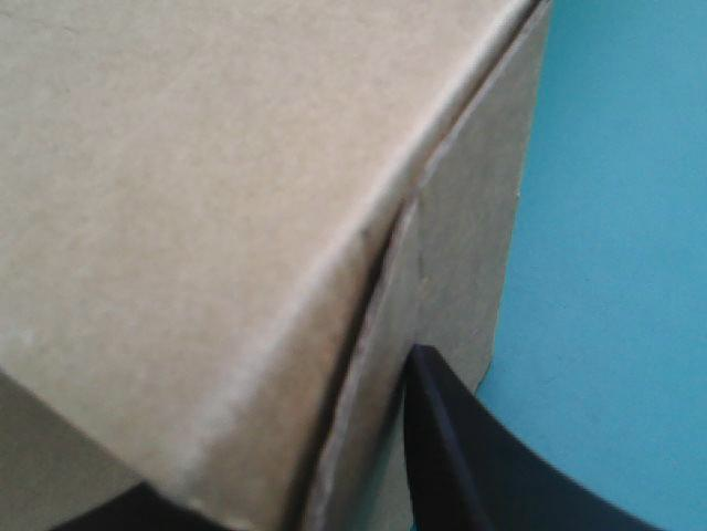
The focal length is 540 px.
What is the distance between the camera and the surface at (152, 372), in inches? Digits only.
2.5

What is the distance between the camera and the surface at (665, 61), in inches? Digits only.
11.5

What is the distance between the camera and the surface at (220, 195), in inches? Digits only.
3.0

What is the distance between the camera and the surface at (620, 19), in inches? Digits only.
12.2

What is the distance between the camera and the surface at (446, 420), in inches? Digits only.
3.4

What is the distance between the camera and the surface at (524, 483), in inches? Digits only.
2.8

